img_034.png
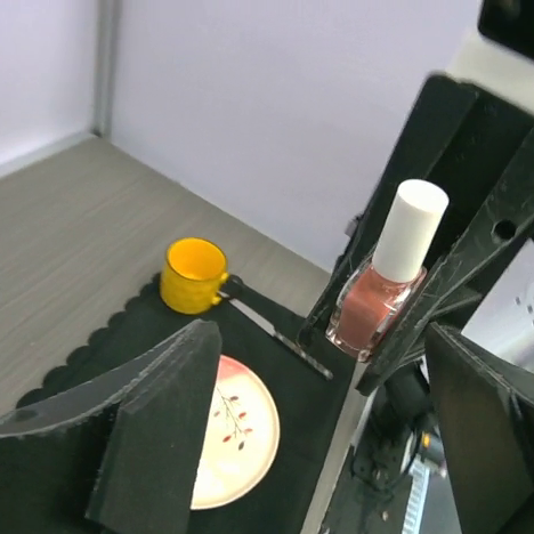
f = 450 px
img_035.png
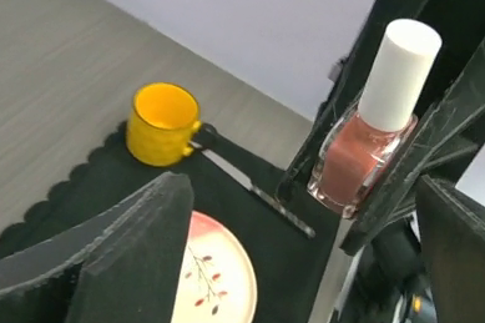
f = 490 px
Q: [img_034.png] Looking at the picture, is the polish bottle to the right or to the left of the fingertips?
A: right
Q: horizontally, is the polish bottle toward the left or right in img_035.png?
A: right
